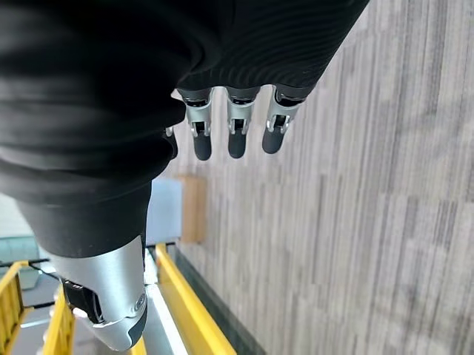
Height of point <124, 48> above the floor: 59.7 cm.
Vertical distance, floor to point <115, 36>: 59.9 cm.
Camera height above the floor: 60.6 cm.
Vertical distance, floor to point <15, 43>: 61.4 cm.
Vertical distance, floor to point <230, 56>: 56.3 cm.
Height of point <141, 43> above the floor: 59.4 cm.
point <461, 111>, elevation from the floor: 0.0 cm.
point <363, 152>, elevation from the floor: 0.0 cm.
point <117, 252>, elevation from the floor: 59.7 cm.
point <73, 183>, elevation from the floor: 60.7 cm.
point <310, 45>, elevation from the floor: 54.2 cm.
